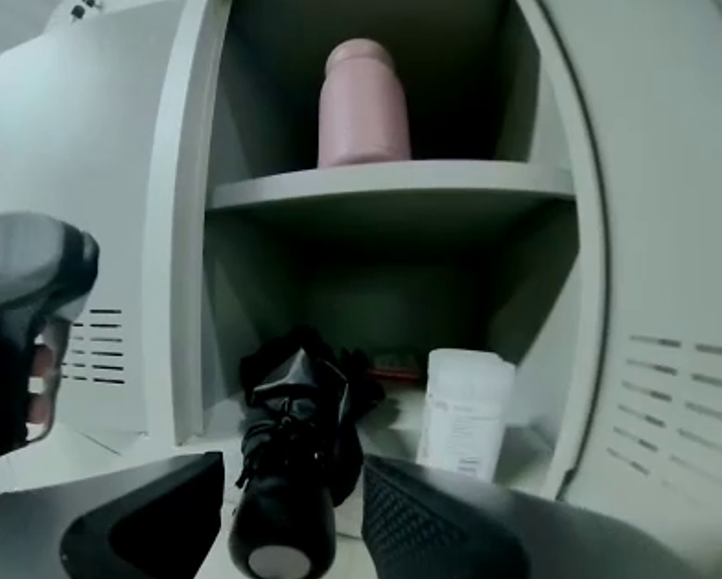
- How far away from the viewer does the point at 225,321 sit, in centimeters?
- About 26.3 centimeters
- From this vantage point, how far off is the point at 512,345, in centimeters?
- About 34.2 centimeters
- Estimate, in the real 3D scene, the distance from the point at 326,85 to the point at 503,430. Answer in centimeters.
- About 28.6 centimeters
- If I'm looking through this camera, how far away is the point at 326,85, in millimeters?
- About 221 millimeters
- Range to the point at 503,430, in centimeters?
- About 13.7 centimeters
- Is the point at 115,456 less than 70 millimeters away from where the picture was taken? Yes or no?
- No
